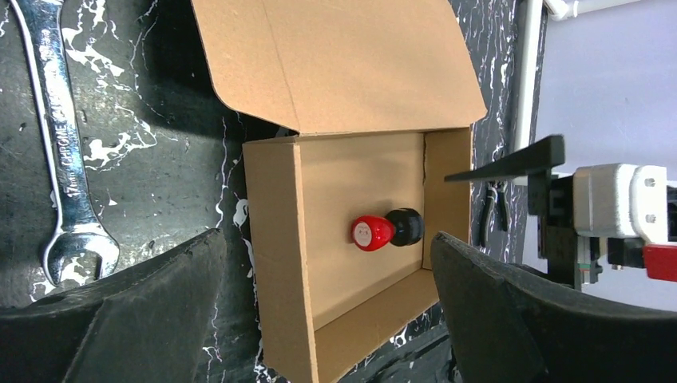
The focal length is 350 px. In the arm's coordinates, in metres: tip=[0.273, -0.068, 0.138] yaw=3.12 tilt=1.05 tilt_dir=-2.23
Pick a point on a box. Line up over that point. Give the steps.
Box: at (349, 69)
Spot straight below the gripper: (197, 207)
Offset right in the picture ≈ 0.096 m
Offset up in the picture ≈ 0.098 m
Picture right, in the arm's axes = (cos(yaw), sin(yaw)) = (cos(3.12), sin(3.12)) = (-1.000, 0.022)
Picture up, in the arm's axes = (-sin(yaw), cos(yaw)) = (-0.022, -1.000)
Move = offset right × picture right + offset up × picture up = 0.096 × (-1.000, 0.022) + 0.098 × (-0.022, -1.000) = (-0.098, -0.096) m
New position = tip + move = (0.273, -0.068) + (-0.098, -0.096) = (0.175, -0.164) m
Distance to move = √((-0.098)² + (-0.096)²) = 0.137 m
Already lined up (within 0.02 m)? 0.137 ≥ 0.02, so no
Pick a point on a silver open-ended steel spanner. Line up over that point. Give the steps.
Silver open-ended steel spanner: at (81, 237)
Spot straight below the gripper: (197, 207)
Offset right in the picture ≈ -0.066 m
Offset up in the picture ≈ -0.010 m
Picture right, in the arm's axes = (cos(yaw), sin(yaw)) = (cos(3.12), sin(3.12)) = (-1.000, 0.022)
Picture up, in the arm's axes = (-sin(yaw), cos(yaw)) = (-0.022, -1.000)
Move = offset right × picture right + offset up × picture up = -0.066 × (-1.000, 0.022) + (-0.010) × (-0.022, -1.000) = (0.066, 0.009) m
New position = tip + move = (0.273, -0.068) + (0.066, 0.009) = (0.339, -0.059) m
Distance to move = √(0.066² + 0.009²) = 0.067 m
Already lined up (within 0.02 m)? 0.067 ≥ 0.02, so no
